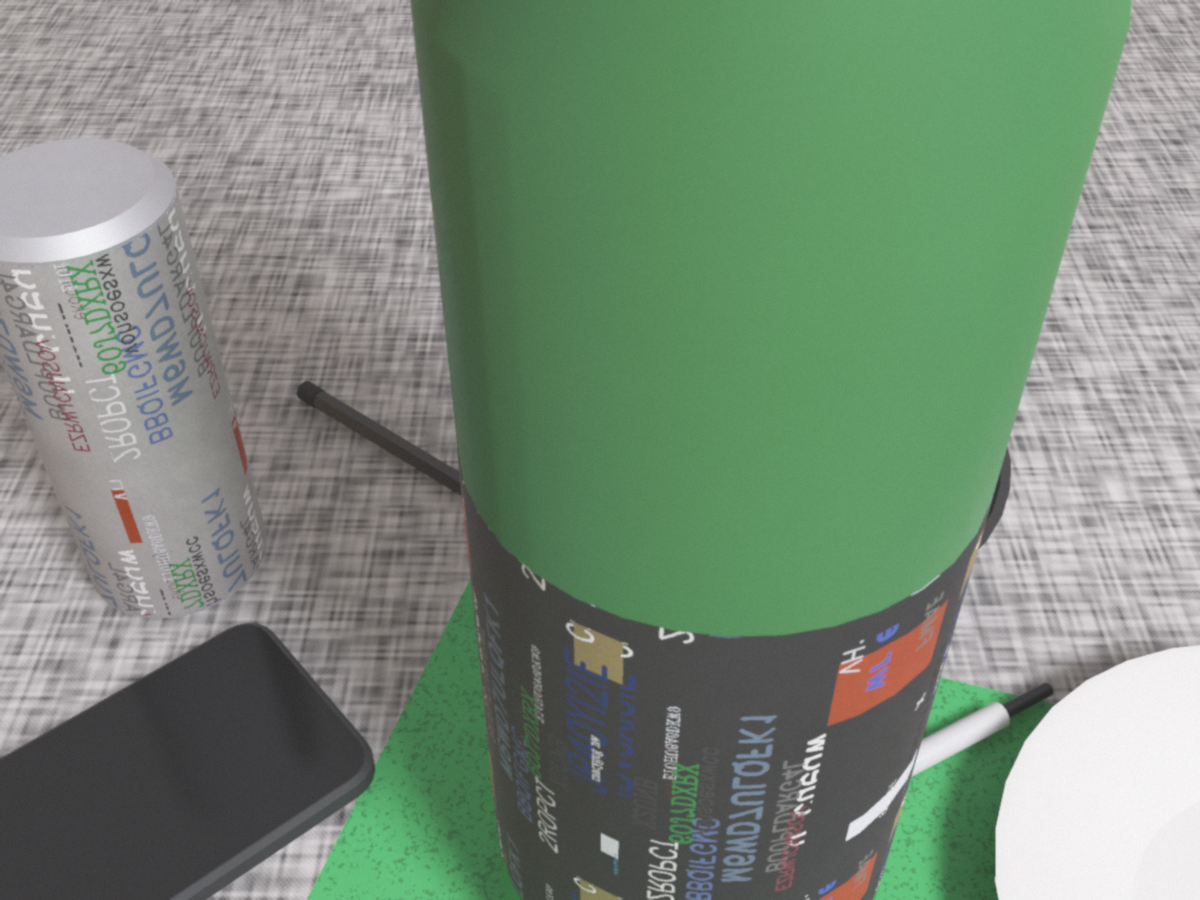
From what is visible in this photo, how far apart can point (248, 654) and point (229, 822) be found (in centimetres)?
5.3

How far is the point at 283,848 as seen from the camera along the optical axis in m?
0.329

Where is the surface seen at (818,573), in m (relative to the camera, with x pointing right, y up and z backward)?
(0.029, -0.017, -0.174)

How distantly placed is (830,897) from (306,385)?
0.275m

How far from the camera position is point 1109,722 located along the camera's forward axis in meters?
0.337

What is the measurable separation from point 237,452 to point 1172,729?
0.266 m

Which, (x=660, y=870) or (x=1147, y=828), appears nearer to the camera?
(x=660, y=870)

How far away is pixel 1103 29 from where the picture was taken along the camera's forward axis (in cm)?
14.1

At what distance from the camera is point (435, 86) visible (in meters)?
0.152

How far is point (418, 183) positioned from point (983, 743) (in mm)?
342

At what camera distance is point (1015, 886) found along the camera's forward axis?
0.300m

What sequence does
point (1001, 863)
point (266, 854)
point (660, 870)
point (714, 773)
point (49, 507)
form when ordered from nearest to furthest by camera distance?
point (714, 773), point (660, 870), point (1001, 863), point (266, 854), point (49, 507)

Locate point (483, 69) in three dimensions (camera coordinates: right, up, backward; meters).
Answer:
(-0.013, 0.041, -0.140)

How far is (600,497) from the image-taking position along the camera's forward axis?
0.170m

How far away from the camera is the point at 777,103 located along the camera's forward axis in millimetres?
128

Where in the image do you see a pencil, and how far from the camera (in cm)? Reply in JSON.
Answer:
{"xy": [380, 435], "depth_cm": 43.4}

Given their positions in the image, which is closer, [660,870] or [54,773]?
[660,870]

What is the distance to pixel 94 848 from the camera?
12.58 inches
